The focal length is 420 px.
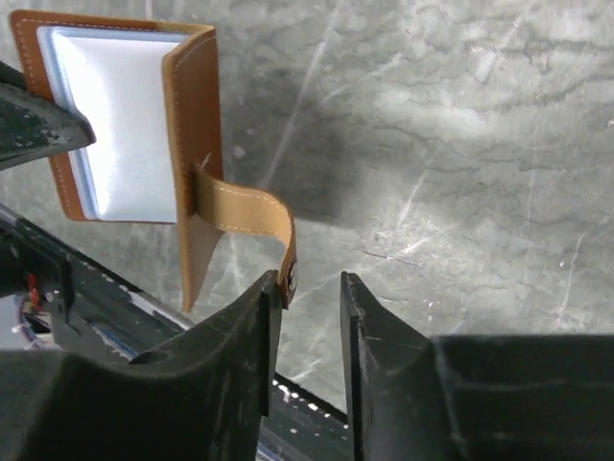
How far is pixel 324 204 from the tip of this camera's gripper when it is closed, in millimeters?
75

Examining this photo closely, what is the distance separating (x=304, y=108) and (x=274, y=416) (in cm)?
20.1

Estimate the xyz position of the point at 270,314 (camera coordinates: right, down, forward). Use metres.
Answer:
(-0.010, 0.023, 0.116)

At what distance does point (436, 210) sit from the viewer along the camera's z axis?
0.18 metres

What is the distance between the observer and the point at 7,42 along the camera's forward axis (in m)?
0.39

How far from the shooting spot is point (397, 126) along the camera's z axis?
18.3 cm

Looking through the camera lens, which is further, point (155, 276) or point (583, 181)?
point (155, 276)

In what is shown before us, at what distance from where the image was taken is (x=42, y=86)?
0.625 ft

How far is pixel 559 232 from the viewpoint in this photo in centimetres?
15.3

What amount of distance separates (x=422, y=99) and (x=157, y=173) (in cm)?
12.9

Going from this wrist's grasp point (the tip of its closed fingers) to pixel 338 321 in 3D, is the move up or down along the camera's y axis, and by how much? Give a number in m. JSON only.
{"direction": "down", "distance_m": 0.032}

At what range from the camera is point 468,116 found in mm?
164

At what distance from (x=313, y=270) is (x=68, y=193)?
0.442 feet

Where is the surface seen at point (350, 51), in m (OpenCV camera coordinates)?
(0.020, -0.082, 0.188)

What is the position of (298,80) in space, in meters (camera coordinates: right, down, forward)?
(-0.004, -0.075, 0.209)

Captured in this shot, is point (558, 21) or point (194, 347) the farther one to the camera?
point (558, 21)

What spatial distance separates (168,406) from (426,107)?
0.520ft

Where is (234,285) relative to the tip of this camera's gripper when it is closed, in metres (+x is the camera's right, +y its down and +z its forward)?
(-0.049, 0.018, 0.126)

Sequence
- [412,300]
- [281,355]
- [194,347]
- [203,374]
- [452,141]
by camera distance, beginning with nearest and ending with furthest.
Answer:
[203,374]
[194,347]
[452,141]
[412,300]
[281,355]

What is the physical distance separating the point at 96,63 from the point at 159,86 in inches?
1.05

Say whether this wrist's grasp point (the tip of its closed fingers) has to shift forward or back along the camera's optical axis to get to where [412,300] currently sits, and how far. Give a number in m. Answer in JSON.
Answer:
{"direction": "forward", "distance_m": 0.050}

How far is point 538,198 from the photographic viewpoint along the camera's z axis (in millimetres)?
155

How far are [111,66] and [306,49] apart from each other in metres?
0.09

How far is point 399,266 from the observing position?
0.20 metres

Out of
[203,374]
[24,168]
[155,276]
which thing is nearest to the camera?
[203,374]

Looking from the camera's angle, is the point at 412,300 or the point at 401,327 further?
the point at 412,300

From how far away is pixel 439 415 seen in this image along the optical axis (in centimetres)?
3.3
